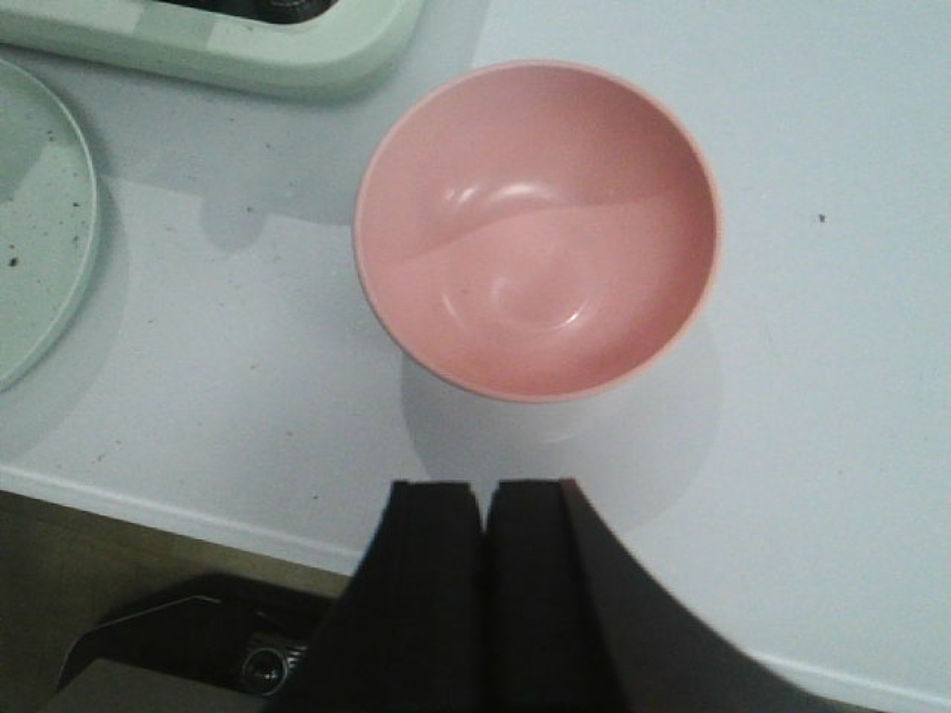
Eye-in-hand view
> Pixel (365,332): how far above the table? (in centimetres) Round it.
0 centimetres
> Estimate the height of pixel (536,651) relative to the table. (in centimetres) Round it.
23 centimetres
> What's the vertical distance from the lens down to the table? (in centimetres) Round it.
31 centimetres
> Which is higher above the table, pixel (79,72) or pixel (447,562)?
pixel (447,562)
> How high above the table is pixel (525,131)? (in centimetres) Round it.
3 centimetres
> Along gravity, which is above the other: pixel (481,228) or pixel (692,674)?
pixel (692,674)
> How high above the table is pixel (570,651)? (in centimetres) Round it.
23 centimetres
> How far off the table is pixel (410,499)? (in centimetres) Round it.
20 centimetres
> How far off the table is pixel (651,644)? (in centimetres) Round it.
23 centimetres
